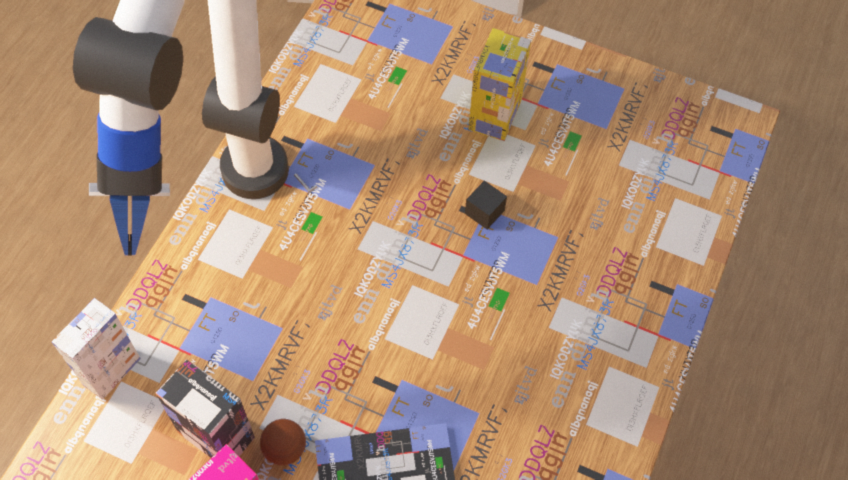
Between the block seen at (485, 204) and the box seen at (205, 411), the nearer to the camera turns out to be the box.
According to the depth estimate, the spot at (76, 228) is 2.7 m from the camera.
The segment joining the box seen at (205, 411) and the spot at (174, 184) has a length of 1.4 m.
